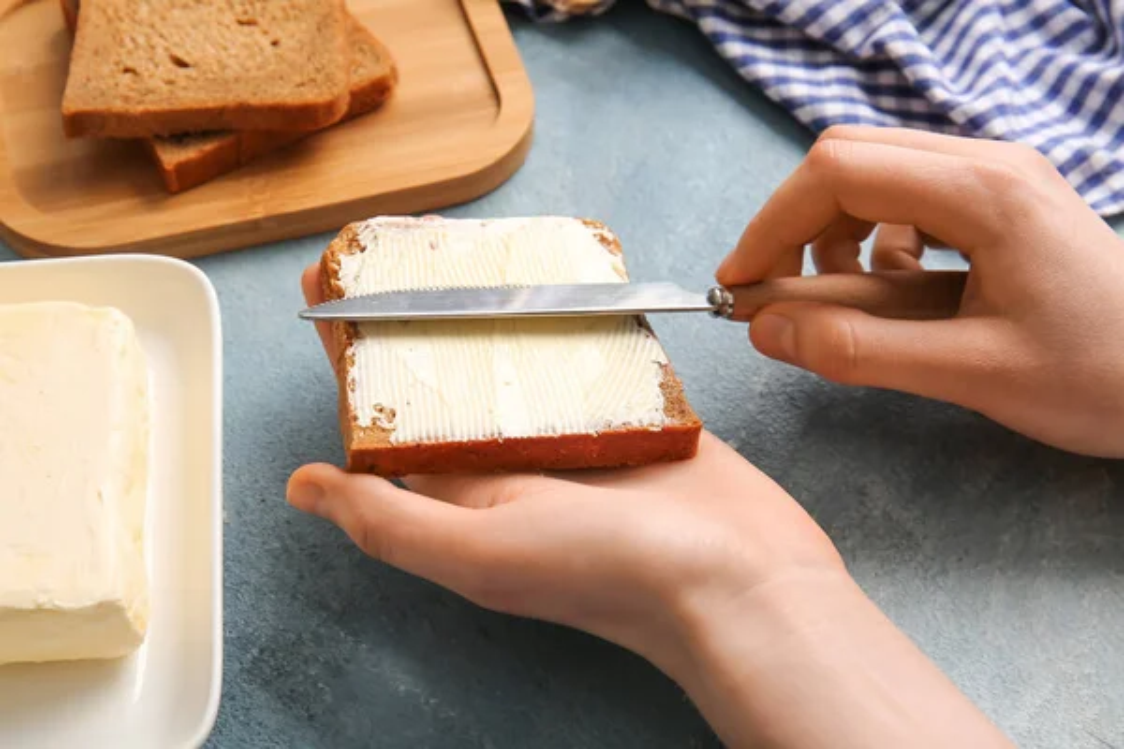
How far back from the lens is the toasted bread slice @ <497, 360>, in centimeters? 45.0 cm
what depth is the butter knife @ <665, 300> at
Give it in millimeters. 462 mm
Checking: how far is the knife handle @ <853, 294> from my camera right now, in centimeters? 46.8 cm
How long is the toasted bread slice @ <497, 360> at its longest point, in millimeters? 107 mm
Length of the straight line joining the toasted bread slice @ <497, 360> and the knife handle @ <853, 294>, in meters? 0.104 m
